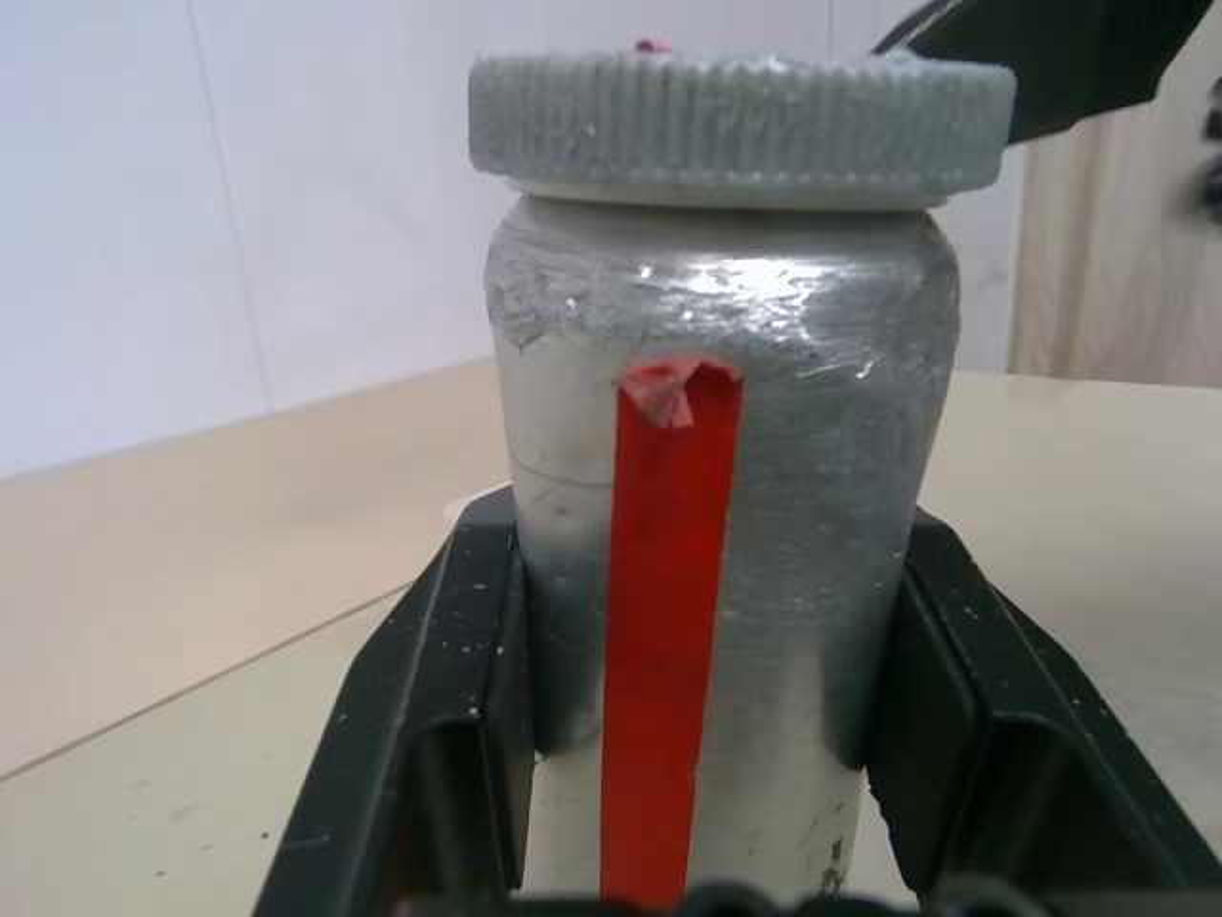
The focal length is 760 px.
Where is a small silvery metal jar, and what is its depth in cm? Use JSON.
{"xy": [722, 209], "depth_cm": 5.8}
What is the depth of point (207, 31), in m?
0.582
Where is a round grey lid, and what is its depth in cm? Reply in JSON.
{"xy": [646, 128], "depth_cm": 5.5}
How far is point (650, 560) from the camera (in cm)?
6.1
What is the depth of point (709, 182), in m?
0.056
